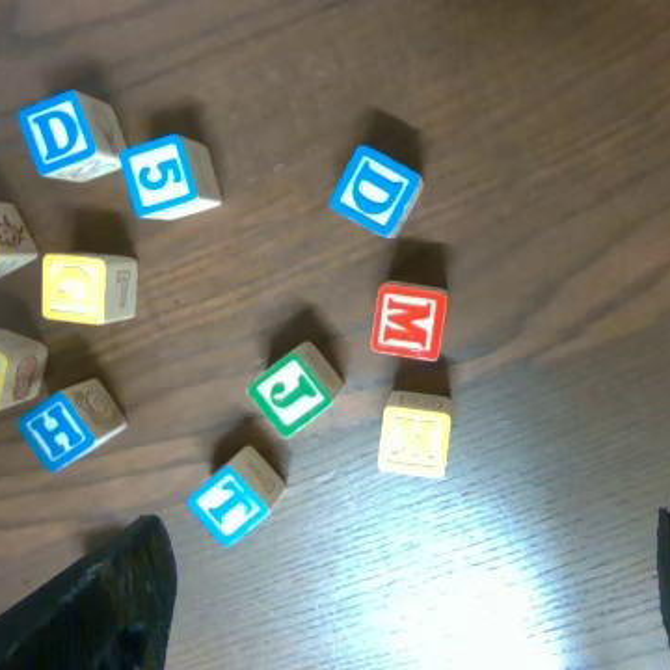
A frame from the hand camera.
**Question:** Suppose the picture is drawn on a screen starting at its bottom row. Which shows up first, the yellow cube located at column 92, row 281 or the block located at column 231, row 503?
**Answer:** The block.

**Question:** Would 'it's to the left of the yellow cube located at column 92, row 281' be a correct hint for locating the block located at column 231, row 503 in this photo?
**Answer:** No.

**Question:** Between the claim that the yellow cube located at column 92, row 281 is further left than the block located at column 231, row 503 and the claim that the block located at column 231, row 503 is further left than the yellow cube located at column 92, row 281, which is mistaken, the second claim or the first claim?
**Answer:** The second claim.

